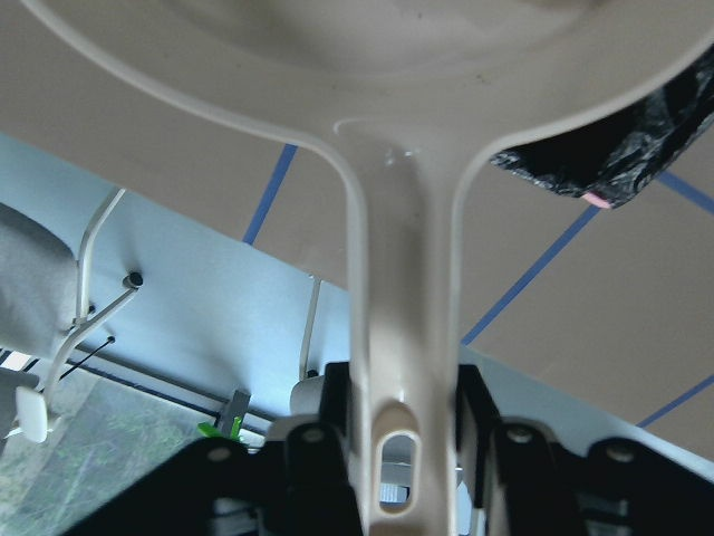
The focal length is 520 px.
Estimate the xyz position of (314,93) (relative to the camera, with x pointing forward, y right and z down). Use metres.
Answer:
(0.150, -0.014, -0.050)

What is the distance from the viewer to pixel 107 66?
11.1 cm

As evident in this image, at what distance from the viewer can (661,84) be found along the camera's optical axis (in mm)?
122

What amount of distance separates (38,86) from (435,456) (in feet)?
1.397

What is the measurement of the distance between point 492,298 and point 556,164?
22.5 centimetres

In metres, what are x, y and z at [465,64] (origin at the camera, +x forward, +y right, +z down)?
(0.159, 0.032, -0.063)

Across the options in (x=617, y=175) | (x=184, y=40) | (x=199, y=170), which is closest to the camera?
(x=184, y=40)

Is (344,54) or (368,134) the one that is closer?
(368,134)

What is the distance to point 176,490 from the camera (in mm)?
88

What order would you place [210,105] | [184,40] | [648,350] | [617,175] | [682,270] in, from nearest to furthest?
[210,105], [184,40], [617,175], [682,270], [648,350]

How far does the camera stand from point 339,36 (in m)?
0.158

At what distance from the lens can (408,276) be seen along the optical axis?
13.8 centimetres

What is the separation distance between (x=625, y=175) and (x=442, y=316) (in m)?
0.207

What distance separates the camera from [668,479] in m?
0.090

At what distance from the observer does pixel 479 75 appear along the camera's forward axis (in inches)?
6.07

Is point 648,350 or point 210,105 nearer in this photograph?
point 210,105

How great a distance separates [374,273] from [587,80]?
2.96 inches

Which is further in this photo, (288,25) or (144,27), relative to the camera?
(288,25)

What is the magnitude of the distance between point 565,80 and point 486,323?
1.308 feet

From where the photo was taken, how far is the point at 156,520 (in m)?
0.082

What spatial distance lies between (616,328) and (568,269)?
9.0 cm

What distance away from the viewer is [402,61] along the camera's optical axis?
6.38 inches

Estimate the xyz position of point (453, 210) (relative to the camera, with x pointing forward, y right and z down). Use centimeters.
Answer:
(13.8, 2.4, -1.5)
